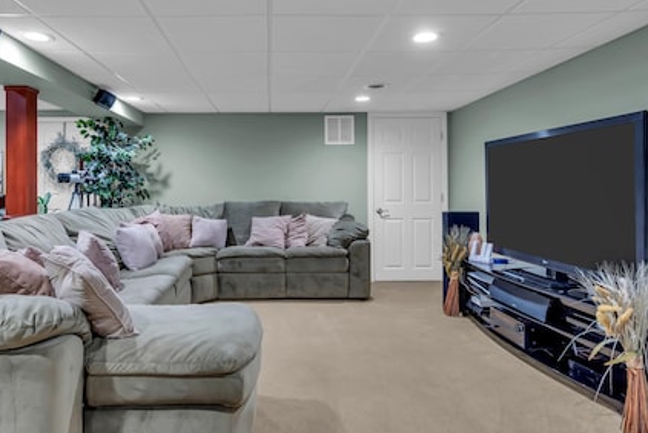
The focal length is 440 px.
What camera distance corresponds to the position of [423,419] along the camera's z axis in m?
2.51

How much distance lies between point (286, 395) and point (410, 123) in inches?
174

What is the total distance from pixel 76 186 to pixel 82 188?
14cm

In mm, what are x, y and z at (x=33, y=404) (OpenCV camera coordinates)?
(-1062, 684, 1551)

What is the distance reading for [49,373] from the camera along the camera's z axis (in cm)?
157

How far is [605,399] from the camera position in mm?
2786

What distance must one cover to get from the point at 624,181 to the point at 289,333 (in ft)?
8.38

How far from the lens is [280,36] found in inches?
112

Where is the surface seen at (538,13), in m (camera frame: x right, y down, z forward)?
(1.22, -1.18, 2.65)

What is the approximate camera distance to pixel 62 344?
162cm

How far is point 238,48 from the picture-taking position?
10.0 feet

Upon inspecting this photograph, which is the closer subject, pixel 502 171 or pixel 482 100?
pixel 502 171

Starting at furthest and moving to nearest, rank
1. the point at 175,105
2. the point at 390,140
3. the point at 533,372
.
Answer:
1. the point at 390,140
2. the point at 175,105
3. the point at 533,372

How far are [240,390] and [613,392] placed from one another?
6.98 feet

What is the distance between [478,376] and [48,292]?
2.64 metres

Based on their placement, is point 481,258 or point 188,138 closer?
point 481,258

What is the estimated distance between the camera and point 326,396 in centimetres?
269

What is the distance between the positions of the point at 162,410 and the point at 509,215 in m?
3.12

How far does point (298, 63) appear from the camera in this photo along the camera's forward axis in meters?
3.53

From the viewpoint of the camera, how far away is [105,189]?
5.19m

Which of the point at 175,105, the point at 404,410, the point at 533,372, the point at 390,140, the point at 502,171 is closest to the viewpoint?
the point at 404,410

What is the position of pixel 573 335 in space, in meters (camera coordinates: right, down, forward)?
(1.50, 0.71, 3.01)
